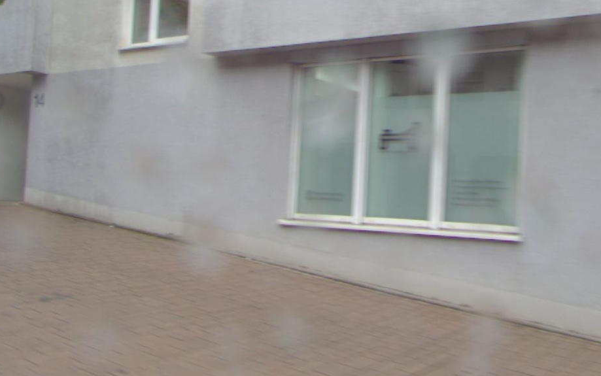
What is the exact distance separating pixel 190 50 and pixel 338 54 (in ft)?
9.28

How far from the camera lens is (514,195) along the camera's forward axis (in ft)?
24.0

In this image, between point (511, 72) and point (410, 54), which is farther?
point (511, 72)

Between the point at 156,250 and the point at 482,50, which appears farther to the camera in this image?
the point at 156,250

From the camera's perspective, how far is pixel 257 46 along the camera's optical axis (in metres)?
9.12

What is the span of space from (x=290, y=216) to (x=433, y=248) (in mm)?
2297

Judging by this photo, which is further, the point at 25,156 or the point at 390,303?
the point at 25,156

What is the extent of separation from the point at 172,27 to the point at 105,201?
3.44m

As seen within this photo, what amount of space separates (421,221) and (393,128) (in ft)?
4.07

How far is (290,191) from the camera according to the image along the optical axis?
30.0 feet

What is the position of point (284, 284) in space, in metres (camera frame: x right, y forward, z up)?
(-0.17, 7.86, -1.12)

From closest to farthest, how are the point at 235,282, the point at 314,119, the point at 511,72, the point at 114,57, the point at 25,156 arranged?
the point at 235,282 < the point at 314,119 < the point at 511,72 < the point at 114,57 < the point at 25,156

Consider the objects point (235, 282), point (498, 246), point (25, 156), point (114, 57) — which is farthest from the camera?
point (25, 156)

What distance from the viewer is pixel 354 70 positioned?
10.5 m

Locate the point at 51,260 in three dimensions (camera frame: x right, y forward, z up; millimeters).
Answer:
(-2873, 7915, -818)

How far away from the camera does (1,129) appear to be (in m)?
14.4

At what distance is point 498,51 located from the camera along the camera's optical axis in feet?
24.4

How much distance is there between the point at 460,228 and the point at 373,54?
2440mm

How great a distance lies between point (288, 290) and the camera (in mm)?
7622

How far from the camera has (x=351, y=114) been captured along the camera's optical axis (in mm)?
8669

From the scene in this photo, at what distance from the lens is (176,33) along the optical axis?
12422 millimetres

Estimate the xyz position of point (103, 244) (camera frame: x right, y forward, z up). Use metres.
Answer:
(-2.70, 9.30, -0.75)

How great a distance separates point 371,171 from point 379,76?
1.23 m
